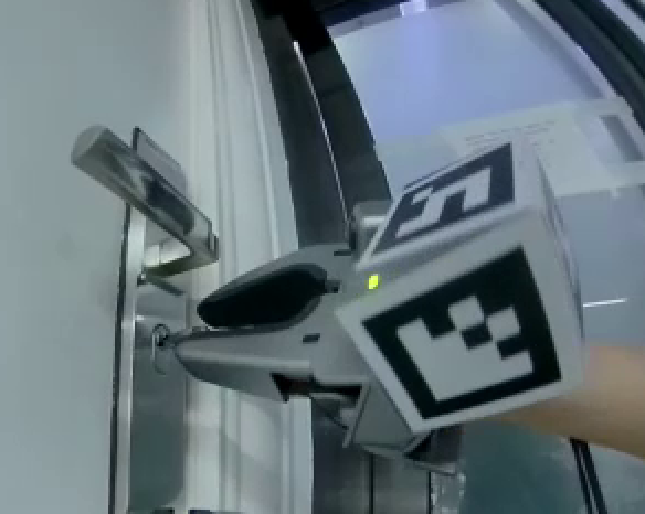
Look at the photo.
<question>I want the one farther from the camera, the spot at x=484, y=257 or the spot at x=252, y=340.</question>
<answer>It would be the spot at x=252, y=340.</answer>
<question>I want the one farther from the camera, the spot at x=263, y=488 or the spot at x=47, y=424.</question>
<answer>It would be the spot at x=263, y=488.</answer>
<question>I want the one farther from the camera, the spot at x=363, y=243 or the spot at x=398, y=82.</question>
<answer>It would be the spot at x=398, y=82.</answer>
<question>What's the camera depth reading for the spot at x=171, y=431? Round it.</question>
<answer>About 20 centimetres from the camera.</answer>
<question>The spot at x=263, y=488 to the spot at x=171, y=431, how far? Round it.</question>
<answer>Just about 12 centimetres.</answer>
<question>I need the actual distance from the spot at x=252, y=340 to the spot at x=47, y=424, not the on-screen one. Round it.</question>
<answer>That's roughly 12 centimetres.</answer>
